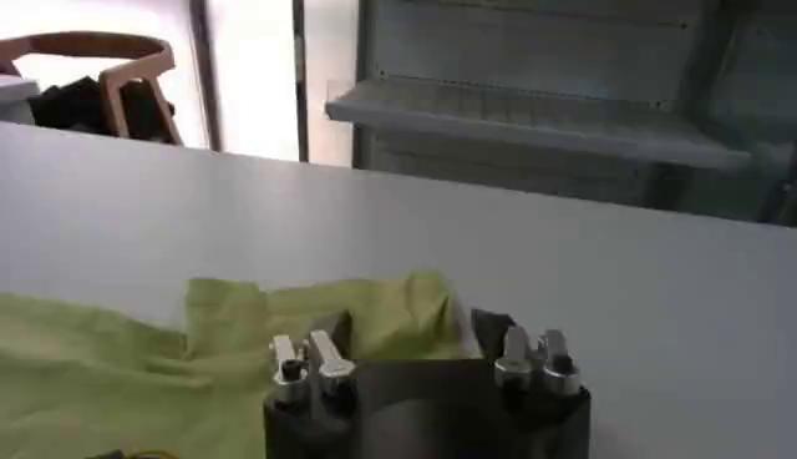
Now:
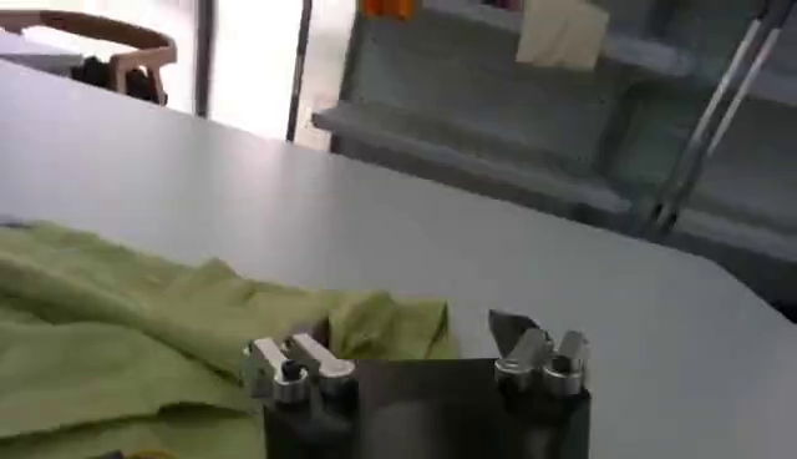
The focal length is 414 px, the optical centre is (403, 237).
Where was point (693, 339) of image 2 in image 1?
out of view
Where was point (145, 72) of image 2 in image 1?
[141, 83]
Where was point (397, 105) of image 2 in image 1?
[424, 75]
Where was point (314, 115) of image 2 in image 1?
[328, 106]
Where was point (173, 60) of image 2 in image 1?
[171, 65]
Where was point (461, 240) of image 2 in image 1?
[588, 320]
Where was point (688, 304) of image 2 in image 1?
out of view
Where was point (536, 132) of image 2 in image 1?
[597, 81]
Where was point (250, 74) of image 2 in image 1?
[255, 66]
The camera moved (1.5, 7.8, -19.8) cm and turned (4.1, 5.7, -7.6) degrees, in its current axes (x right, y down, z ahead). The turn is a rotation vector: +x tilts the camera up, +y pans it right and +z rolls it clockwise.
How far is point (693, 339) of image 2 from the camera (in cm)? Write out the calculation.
Same point in image 1: out of view, so can't triangulate
Estimated depth ≈ 37.7 cm
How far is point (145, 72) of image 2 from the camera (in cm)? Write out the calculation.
Same point in image 1: (141, 83)
Lens distortion: small
With the camera's turn undone = (141, 83) rotated by (-4.1, -5.7, 7.6) degrees = (110, 70)
Shift in x = 110 − 145 = -35 px
Pixels from centre = 110 − 403 = -293 px
Depth = (focal length × move right − pixels from centre × move ahead) / shift = (414 × 1.5 − (-293) × (-19.8)) / (-35) = (621 − 5801.4) / (-35) = -5180.4 / (-35) = 148.0 cm
